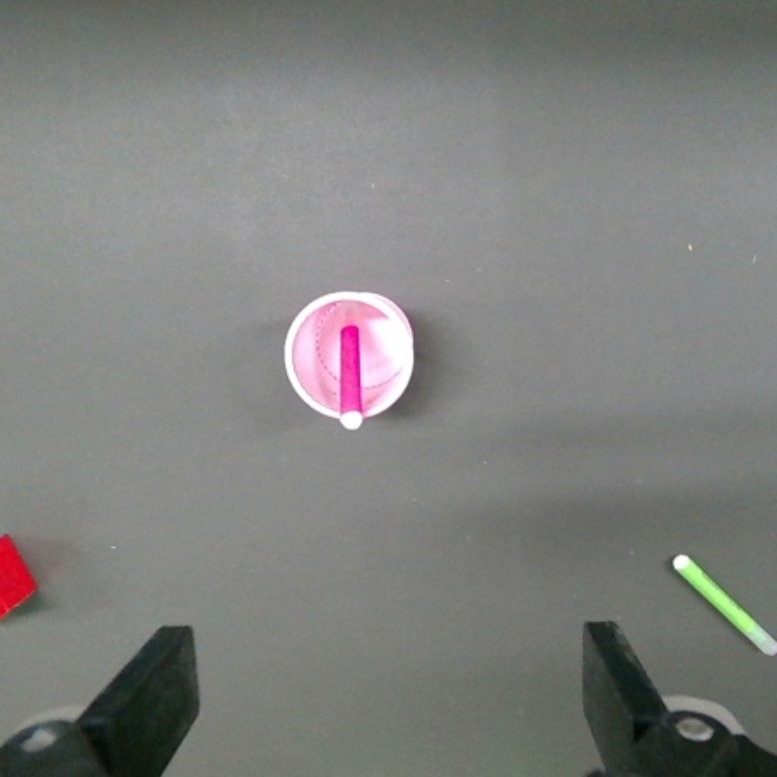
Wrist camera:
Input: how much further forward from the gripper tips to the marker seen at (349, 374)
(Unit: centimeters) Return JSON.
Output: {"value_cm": 30.8}
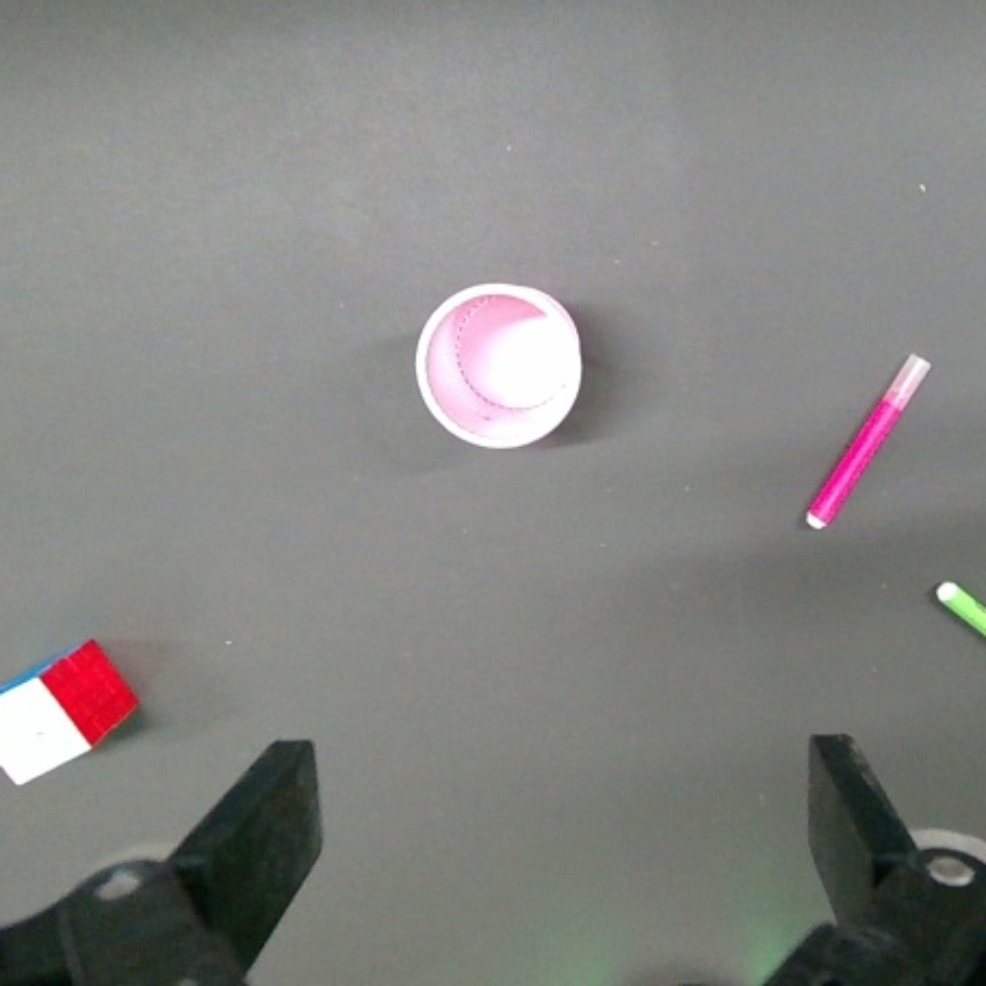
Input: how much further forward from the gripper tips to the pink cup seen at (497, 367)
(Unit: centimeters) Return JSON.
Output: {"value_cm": 39.9}
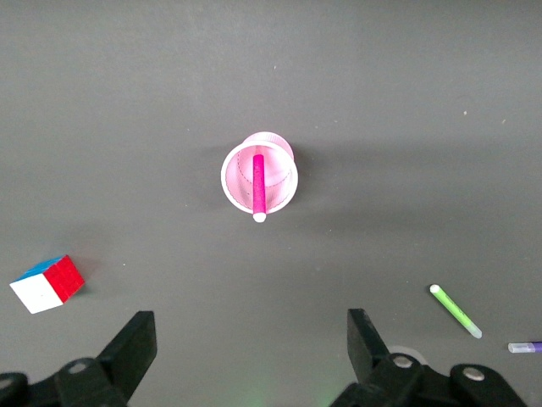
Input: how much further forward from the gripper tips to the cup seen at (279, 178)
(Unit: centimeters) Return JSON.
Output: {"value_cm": 32.4}
